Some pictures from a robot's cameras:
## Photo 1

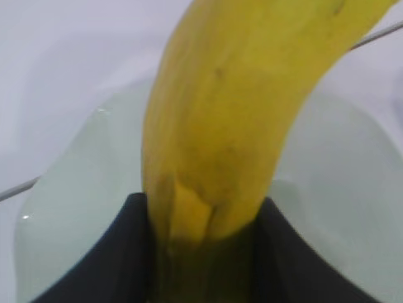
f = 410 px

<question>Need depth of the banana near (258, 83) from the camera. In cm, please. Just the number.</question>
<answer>8.4</answer>
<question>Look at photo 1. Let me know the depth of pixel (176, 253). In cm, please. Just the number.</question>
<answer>9.8</answer>
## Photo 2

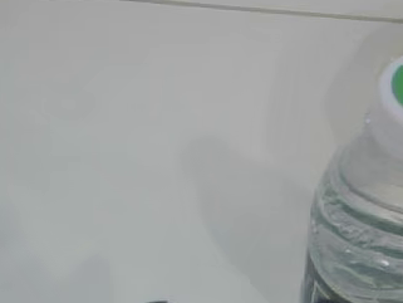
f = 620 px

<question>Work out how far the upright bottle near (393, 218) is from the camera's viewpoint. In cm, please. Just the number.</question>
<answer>20.4</answer>
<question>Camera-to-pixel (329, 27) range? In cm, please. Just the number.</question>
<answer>45.4</answer>
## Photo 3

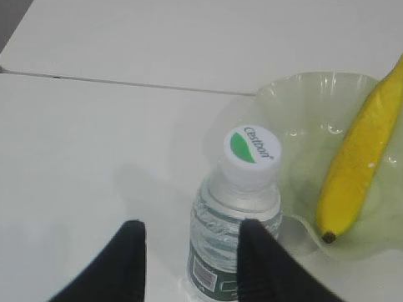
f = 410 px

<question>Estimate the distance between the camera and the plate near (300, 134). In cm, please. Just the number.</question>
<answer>46.0</answer>
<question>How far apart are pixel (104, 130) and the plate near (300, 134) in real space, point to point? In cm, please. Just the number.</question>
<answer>21.7</answer>
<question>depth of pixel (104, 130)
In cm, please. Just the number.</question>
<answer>45.5</answer>
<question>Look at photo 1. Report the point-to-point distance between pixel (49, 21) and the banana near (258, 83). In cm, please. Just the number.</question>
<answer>25.5</answer>
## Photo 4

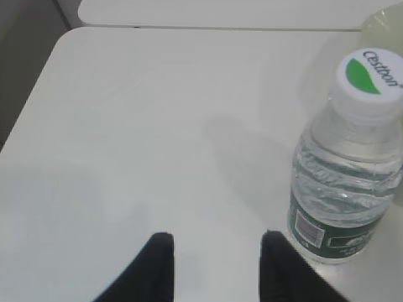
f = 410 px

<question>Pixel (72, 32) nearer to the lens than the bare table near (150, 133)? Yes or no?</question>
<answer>No</answer>
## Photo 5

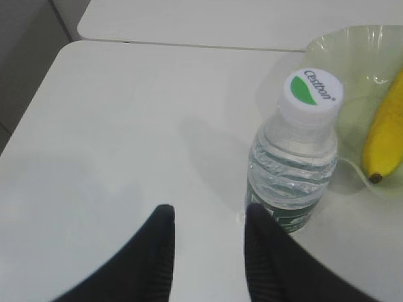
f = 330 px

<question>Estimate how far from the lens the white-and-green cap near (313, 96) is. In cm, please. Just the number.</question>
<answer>17.1</answer>
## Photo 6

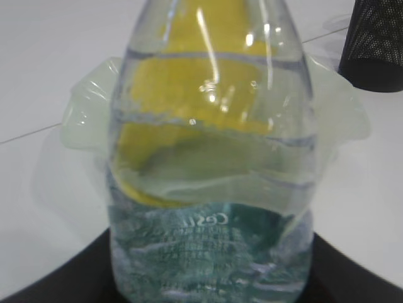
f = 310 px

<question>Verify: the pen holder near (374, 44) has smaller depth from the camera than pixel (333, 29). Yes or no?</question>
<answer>Yes</answer>
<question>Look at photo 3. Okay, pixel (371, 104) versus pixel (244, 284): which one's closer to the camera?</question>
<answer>pixel (244, 284)</answer>
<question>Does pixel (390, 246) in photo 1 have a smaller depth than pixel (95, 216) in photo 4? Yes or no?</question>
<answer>Yes</answer>
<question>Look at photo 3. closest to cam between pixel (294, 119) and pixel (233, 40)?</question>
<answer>pixel (294, 119)</answer>
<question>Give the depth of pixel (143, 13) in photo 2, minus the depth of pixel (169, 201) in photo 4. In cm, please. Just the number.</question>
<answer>12.5</answer>
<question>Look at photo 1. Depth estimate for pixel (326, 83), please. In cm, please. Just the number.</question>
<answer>28.2</answer>
